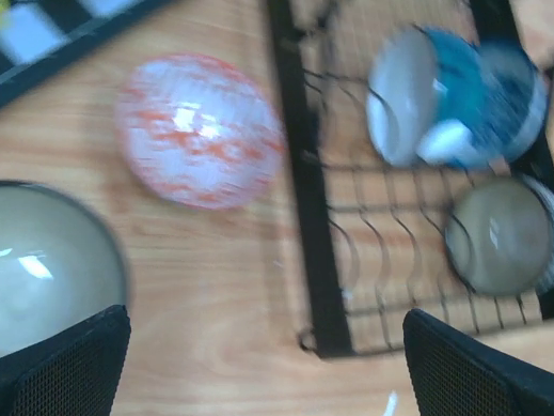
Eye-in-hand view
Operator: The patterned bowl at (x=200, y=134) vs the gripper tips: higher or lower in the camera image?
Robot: The patterned bowl at (x=200, y=134) is higher in the camera image.
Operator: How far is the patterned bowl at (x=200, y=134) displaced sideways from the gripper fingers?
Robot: Estimate: 53 mm to the left.
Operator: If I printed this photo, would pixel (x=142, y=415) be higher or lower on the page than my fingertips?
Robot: In the photo, pixel (x=142, y=415) appears lower than the fingertips.
